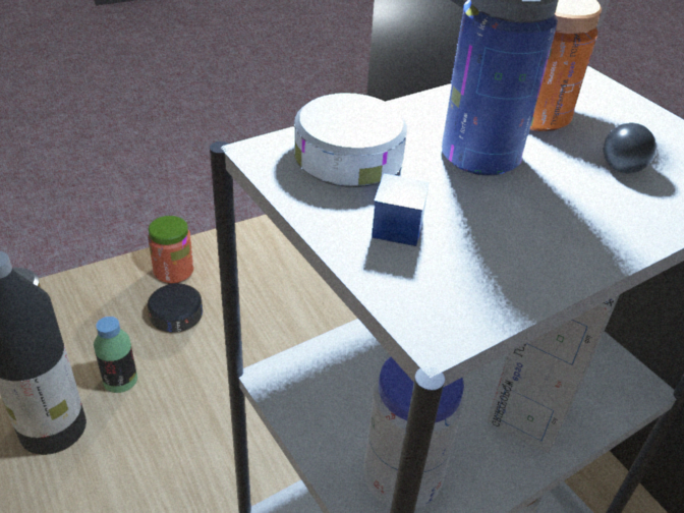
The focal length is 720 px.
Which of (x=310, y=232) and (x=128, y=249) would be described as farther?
(x=128, y=249)

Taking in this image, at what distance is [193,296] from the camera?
3.846 ft

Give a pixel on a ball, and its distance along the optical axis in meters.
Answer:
[629,148], 0.539 meters

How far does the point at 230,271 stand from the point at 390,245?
0.666 feet

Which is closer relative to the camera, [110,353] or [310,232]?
[310,232]

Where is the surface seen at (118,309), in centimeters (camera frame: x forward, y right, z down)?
(119.0, -36.5, 8.7)

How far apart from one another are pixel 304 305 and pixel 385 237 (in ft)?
2.45

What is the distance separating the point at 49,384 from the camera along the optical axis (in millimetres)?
905

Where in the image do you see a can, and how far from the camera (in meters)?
(175, 307), 1.151 meters

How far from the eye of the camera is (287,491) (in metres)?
0.94

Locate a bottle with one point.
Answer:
(114,356)

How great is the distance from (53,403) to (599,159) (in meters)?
0.72

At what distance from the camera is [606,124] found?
62.3 cm

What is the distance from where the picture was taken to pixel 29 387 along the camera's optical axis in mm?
891

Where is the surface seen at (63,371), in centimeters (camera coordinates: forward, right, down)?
(92.2, -35.1, 14.5)

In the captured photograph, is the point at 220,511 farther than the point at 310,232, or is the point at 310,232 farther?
the point at 220,511

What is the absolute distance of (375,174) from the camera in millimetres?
523

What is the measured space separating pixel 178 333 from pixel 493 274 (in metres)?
0.79

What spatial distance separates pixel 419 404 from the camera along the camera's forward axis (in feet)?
1.32

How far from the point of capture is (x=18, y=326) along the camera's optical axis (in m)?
0.83
